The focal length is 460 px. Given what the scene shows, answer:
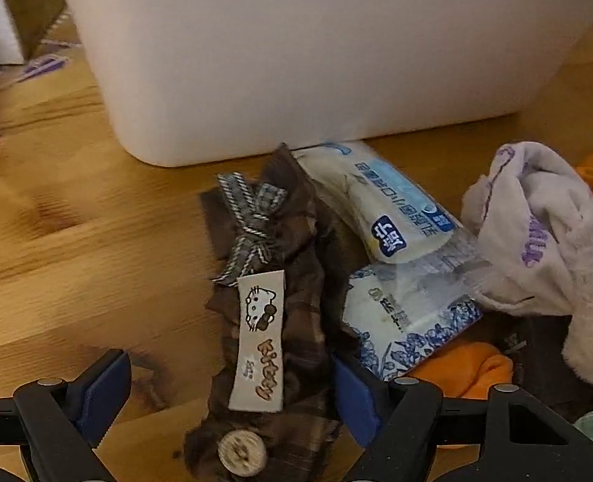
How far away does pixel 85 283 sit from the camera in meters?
0.190

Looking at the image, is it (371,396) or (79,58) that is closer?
(371,396)

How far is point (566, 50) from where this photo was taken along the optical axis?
0.203 metres

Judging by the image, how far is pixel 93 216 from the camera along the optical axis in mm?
206

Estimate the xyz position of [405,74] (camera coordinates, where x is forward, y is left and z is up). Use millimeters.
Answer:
(190, -50, 74)

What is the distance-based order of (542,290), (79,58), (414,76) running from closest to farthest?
(542,290), (414,76), (79,58)

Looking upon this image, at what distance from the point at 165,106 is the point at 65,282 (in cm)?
9.3

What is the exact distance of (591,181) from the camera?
196 mm

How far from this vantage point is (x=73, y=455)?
0.063 metres

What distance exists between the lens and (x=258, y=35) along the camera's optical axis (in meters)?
0.147

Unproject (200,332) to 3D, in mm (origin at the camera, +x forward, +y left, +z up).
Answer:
(187, 40, -39)

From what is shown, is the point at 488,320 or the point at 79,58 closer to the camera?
the point at 488,320

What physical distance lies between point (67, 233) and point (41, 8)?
0.173 metres

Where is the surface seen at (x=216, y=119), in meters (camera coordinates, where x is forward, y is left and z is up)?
(0.187, 0.033, 0.052)

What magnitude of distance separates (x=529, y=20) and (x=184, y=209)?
7.45 inches

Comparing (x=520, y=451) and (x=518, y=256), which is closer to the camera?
(x=520, y=451)

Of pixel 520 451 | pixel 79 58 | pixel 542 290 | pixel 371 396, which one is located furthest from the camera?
pixel 79 58

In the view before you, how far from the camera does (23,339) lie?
0.172 metres

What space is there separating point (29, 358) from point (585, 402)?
0.246 m

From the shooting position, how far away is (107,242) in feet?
0.660

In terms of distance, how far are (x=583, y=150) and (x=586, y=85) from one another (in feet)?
0.341

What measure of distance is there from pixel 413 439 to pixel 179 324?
0.439ft

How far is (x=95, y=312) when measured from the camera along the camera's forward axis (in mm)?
184
